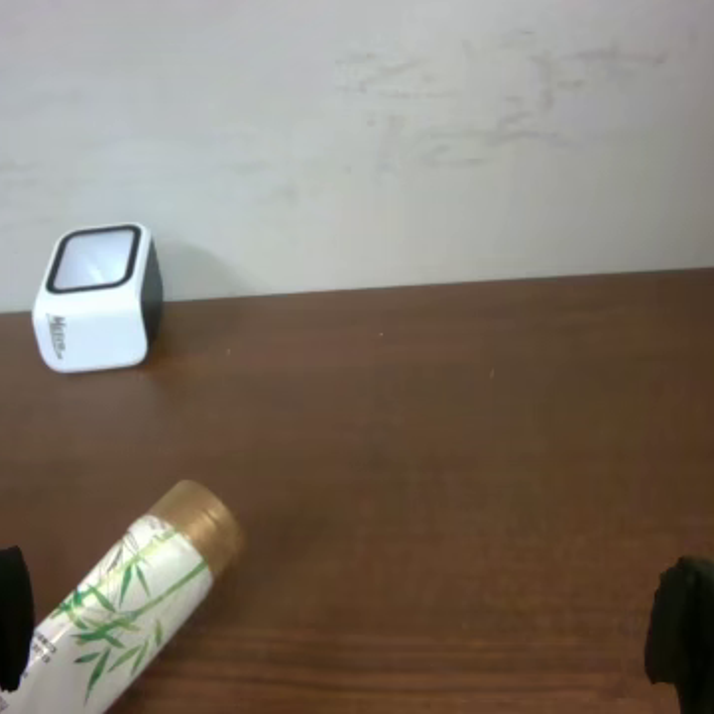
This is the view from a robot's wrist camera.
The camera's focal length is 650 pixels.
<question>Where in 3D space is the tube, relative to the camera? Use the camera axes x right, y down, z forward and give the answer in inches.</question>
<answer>(-3.4, 4.2, 10.5)</answer>
